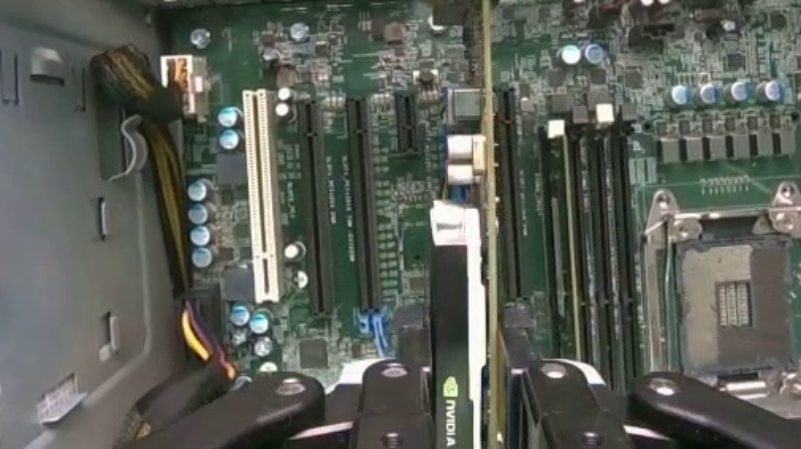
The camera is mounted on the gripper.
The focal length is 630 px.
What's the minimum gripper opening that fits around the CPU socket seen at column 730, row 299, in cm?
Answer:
5.2 cm
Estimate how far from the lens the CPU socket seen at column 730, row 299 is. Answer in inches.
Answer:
10.6 in
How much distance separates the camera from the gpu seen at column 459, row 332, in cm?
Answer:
13.2 cm
